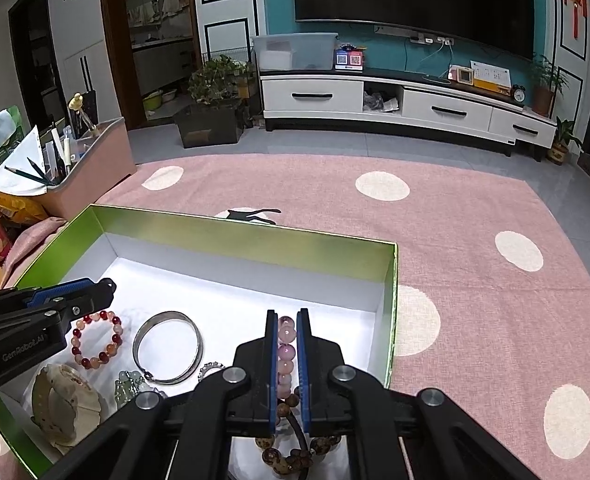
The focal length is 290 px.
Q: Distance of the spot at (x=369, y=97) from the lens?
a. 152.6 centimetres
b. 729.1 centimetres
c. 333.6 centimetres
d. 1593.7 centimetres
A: a
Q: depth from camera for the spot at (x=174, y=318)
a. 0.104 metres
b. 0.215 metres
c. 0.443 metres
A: b
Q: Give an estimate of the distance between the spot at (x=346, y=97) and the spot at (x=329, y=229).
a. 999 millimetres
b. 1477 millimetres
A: b
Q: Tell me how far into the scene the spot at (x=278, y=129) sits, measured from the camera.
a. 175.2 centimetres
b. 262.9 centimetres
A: a
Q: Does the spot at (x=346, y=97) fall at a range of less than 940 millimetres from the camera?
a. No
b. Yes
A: a
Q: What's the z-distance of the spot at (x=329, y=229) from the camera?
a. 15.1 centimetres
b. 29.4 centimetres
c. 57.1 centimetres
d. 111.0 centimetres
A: b
